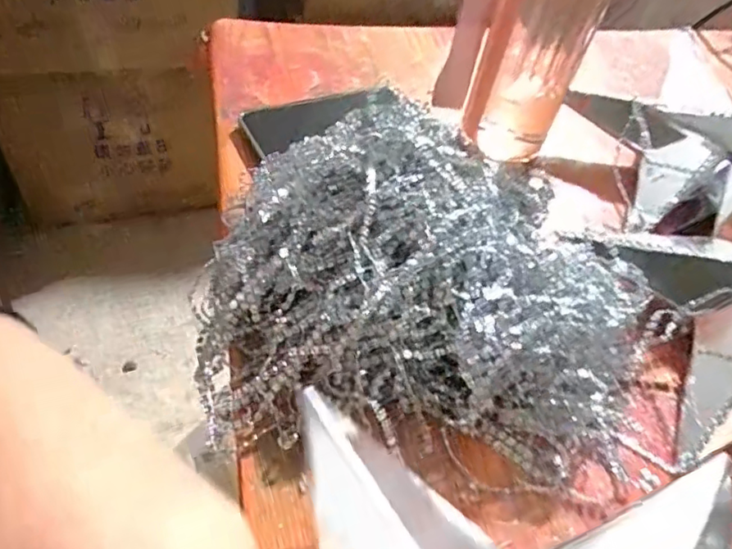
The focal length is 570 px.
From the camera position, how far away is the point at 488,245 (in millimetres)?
308

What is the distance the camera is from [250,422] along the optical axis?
287 mm

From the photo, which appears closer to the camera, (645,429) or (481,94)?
(645,429)

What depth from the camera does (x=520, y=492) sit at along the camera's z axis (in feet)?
0.932

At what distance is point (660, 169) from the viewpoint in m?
0.449

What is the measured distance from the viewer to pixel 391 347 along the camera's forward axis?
0.290 metres

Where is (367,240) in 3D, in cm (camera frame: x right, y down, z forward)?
(0.1, -1.8, 29.5)

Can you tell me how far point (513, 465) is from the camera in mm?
294

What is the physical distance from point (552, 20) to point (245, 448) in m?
0.351

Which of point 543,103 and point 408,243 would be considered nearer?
point 408,243

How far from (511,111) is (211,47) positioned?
1.009ft

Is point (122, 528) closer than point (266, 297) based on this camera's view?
Yes

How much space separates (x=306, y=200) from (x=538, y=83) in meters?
0.236

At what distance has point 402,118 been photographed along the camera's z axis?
12.67 inches

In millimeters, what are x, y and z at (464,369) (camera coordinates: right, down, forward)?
(48, 47, 283)

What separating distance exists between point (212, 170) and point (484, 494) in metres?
0.304

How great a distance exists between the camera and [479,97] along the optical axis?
0.477m

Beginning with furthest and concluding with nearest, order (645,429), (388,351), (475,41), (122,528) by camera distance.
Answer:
(475,41)
(645,429)
(388,351)
(122,528)

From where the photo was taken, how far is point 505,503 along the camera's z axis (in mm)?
280

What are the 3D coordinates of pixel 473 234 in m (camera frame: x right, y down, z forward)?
(0.056, -0.021, 0.303)

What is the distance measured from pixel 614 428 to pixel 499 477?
0.073m

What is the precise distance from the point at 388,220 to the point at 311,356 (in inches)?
3.21

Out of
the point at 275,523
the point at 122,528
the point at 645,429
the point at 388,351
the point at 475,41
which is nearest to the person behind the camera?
the point at 122,528
